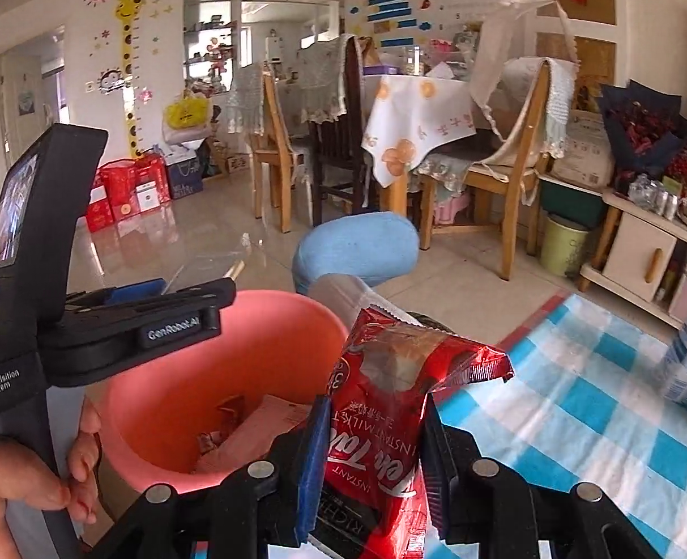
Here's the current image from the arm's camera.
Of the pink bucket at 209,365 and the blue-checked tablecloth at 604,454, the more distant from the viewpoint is the pink bucket.
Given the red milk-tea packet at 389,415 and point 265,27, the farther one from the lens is point 265,27.
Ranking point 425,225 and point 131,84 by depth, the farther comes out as point 131,84.
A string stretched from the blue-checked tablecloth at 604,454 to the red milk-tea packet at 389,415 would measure 0.25 m.
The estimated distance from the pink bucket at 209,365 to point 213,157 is 3.18 m.
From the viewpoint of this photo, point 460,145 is 1.31 m away.
